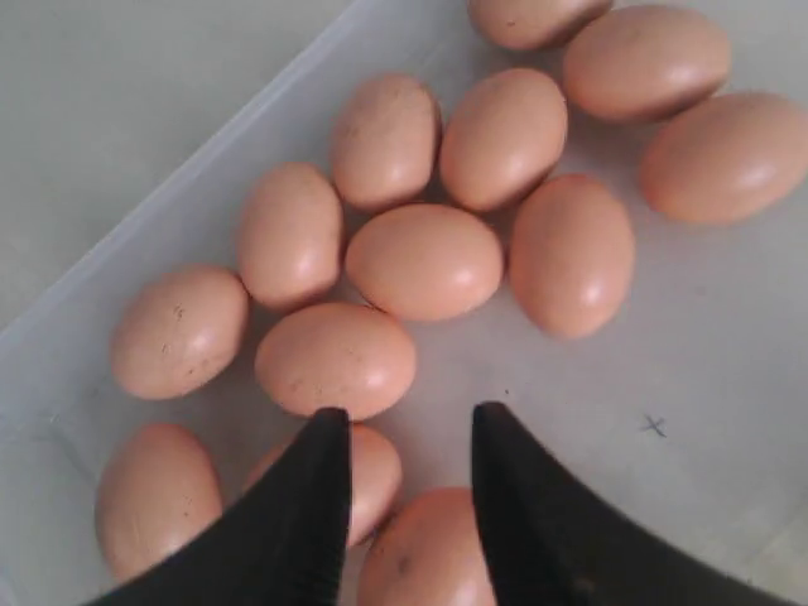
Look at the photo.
Is the gripper going to be short of the eggs near (423, 261) even after moving 6 centimetres in the direction it points? Return a boolean.
=> True
